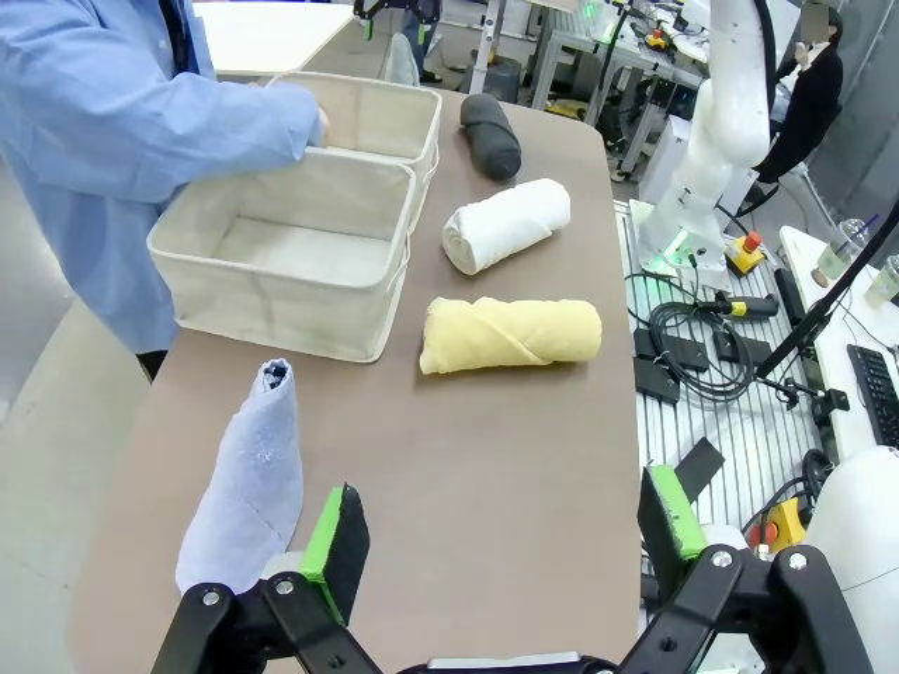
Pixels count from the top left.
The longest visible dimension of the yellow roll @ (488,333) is 21.4cm.
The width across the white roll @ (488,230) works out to 8.7cm.
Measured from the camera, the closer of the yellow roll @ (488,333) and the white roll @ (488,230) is the yellow roll.
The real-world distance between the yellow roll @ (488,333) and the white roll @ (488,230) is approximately 17.3cm.
